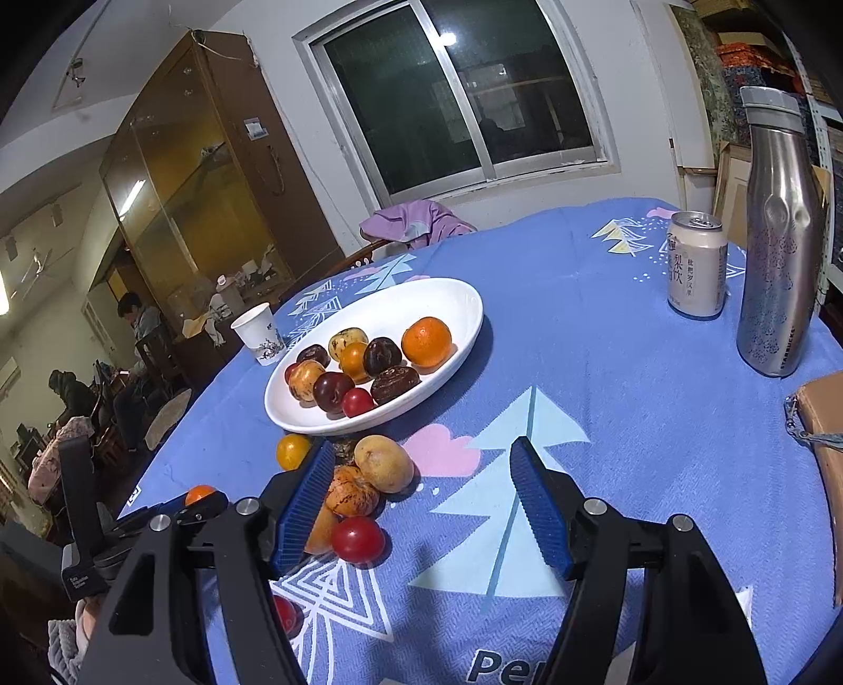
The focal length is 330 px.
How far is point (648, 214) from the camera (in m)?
0.409
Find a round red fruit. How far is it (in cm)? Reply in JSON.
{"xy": [358, 540], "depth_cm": 16.7}
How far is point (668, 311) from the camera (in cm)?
25.0
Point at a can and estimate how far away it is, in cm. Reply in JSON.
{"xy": [695, 272], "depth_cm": 20.1}
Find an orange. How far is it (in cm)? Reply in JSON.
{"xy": [425, 343], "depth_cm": 28.2}
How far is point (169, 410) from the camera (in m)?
1.489
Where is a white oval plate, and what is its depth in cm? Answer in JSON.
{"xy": [388, 312], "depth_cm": 43.1}
